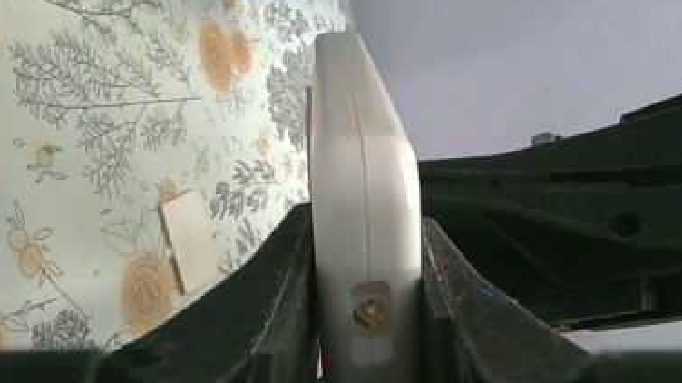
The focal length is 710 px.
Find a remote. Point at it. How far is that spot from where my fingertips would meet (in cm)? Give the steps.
Where the fingertips would meet: pixel (369, 228), depth ~ 14.9 cm
Remote: pixel (363, 193), depth ~ 11.0 cm
Ahead = object depth - fingertip depth = 11.0 - 14.9 = -3.9 cm
Right of the fingertips ~ 0.0 cm
Down from the fingertips ~ -1.0 cm
Straight-line distance = sqrt(ahead**2 + right**2 + down**2) = sqrt((-3.9)**2 + 0.0**2 + (-1.0)**2) = 4.0 cm
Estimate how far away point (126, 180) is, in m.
0.334
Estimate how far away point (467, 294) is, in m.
0.097
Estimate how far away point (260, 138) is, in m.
0.496
